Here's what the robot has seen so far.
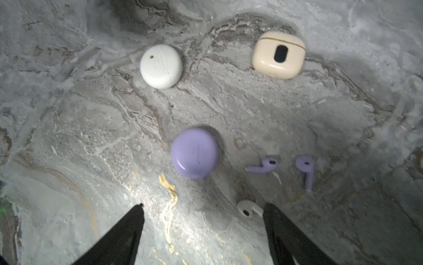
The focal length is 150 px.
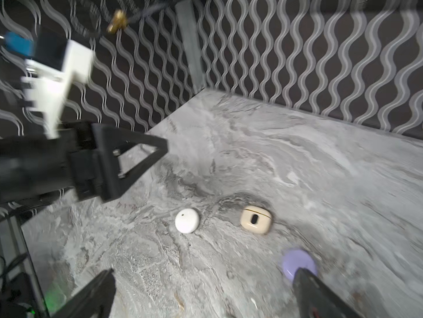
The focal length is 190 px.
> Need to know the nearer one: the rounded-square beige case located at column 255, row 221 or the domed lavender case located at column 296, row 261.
The domed lavender case
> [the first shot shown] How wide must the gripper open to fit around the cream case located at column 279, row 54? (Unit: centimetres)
Approx. 5.2 cm
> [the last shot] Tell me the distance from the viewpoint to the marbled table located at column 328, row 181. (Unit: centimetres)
Approx. 40.4 cm
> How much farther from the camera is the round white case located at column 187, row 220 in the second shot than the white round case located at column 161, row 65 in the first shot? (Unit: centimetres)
21.8 cm
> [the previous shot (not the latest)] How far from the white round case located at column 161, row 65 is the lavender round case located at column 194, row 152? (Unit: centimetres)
Approx. 9.8 cm
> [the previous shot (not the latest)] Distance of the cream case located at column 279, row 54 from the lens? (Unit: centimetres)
Approx. 15.5 cm
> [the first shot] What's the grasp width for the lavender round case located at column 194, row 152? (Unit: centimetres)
Approx. 4.9 cm
